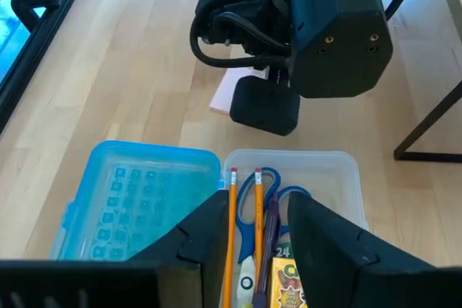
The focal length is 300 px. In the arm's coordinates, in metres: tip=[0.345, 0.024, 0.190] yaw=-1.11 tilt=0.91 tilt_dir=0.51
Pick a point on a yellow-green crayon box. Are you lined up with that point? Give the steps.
Yellow-green crayon box: at (290, 284)
Where the gripper would land if lowered straight down: (257, 283)
Gap right in the picture ≈ 0.026 m
Gap up in the picture ≈ -0.003 m
Picture right, in the arm's axes = (cos(yaw), sin(yaw)) = (cos(-1.11), sin(-1.11)) = (0.445, -0.896)
Picture up, in the arm's axes = (-sin(yaw), cos(yaw)) = (0.896, 0.445)
Move = gap right × picture right + gap up × picture up = 0.026 × (0.445, -0.896) + (-0.003) × (0.896, 0.445) = (0.009, -0.025) m
New position = tip + move = (0.345, 0.024) + (0.009, -0.025) = (0.354, -0.001) m
Length of the move = √(0.009² + (-0.025)²) = 0.027 m
Lined up (within 0.02 m)? 0.027 ≥ 0.02, so no
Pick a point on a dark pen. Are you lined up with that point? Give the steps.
Dark pen: at (271, 229)
Where the gripper would land if lowered straight down: (257, 283)
Gap right in the picture ≈ 0.015 m
Gap up in the picture ≈ 0.050 m
Picture right, in the arm's axes = (cos(yaw), sin(yaw)) = (cos(-1.11), sin(-1.11)) = (0.445, -0.896)
Picture up, in the arm's axes = (-sin(yaw), cos(yaw)) = (0.896, 0.445)
Move = gap right × picture right + gap up × picture up = 0.015 × (0.445, -0.896) + 0.050 × (0.896, 0.445) = (0.051, 0.009) m
New position = tip + move = (0.345, 0.024) + (0.051, 0.009) = (0.396, 0.033) m
Length of the move = √(0.051² + 0.009²) = 0.052 m
Lined up (within 0.02 m)? 0.052 ≥ 0.02, so no
